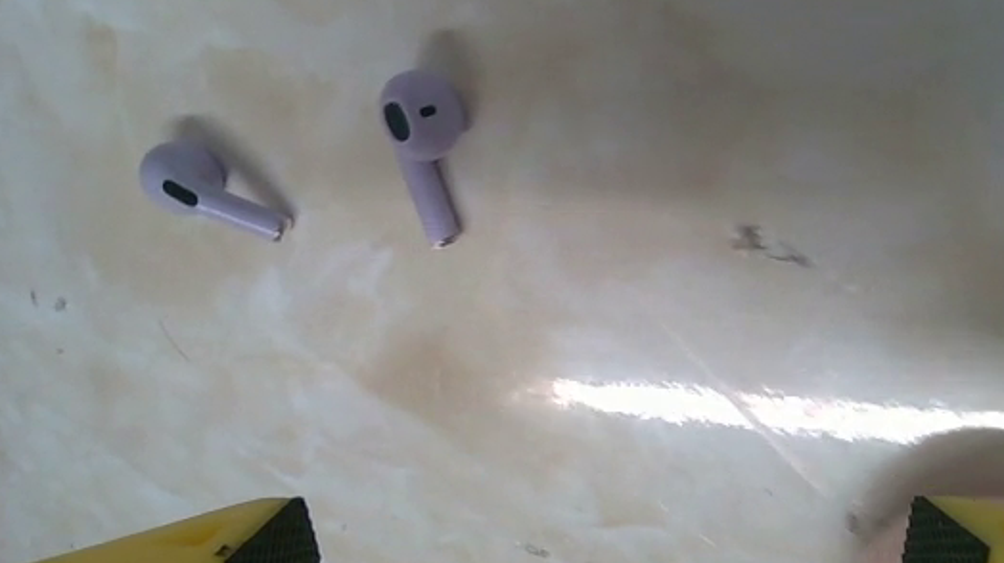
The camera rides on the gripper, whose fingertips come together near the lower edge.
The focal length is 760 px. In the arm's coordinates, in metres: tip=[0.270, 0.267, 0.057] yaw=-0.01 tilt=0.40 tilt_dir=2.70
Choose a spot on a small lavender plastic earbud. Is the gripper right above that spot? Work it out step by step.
Small lavender plastic earbud: at (420, 129)
Spot straight below the gripper: (704, 378)
Gap right in the image ≈ -0.047 m
Gap up in the image ≈ 0.045 m
Image right, in the arm's axes = (cos(yaw), sin(yaw)) = (cos(-0.01), sin(-0.01)) = (1.000, -0.010)
Image up, in the arm's axes = (-sin(yaw), cos(yaw)) = (0.010, 1.000)
Move = gap right * image right + gap up * image up = -0.047 * (1.000, -0.010) + 0.045 * (0.010, 1.000) = (-0.047, 0.045) m
Goal = tip + move = (0.270, 0.267) + (-0.047, 0.045) = (0.223, 0.312) m
Length of the move = sqrt((-0.047)^2 + 0.045^2) = 0.065 m
Lined up (within 0.02 m)? 0.065 >= 0.02, so no
